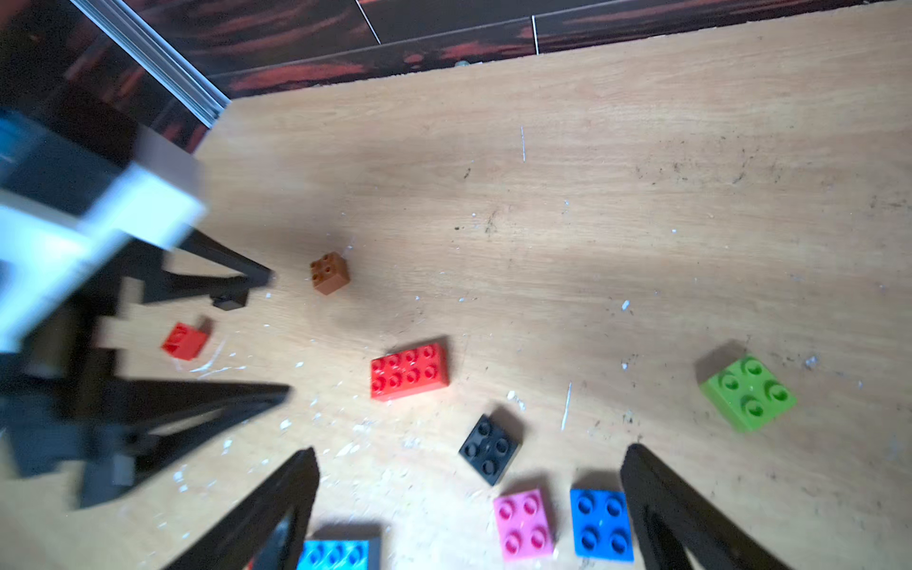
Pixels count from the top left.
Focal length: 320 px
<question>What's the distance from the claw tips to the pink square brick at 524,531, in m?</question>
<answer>0.145 metres</answer>
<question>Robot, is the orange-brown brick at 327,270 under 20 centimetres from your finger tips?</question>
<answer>nope</answer>
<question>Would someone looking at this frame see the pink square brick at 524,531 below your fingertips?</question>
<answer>yep</answer>
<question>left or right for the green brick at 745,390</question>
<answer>right</answer>
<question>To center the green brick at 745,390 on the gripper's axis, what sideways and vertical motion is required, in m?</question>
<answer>right: 0.170 metres, then down: 0.053 metres</answer>
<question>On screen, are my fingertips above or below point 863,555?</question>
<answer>above</answer>
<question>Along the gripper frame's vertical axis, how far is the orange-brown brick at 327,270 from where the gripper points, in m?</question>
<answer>down: 0.054 metres</answer>
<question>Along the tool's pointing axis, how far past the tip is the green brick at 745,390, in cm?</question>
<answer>8.4 centimetres</answer>
